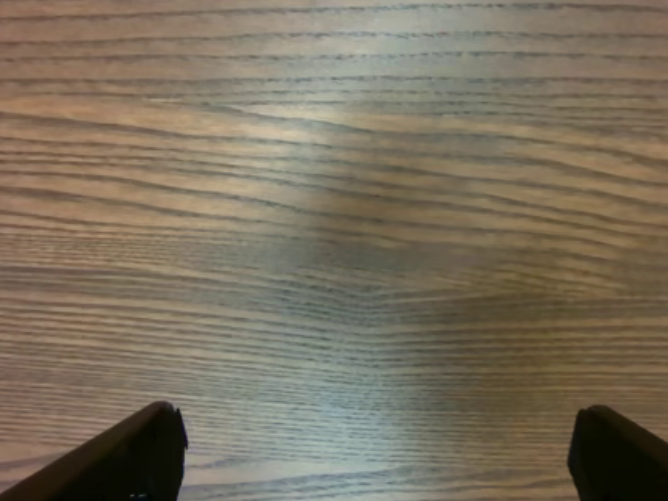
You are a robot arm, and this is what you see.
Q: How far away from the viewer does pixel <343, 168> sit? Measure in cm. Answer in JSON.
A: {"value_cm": 21.0}
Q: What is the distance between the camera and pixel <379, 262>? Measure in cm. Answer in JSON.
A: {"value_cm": 21.8}
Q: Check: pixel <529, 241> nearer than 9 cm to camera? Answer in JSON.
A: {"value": false}
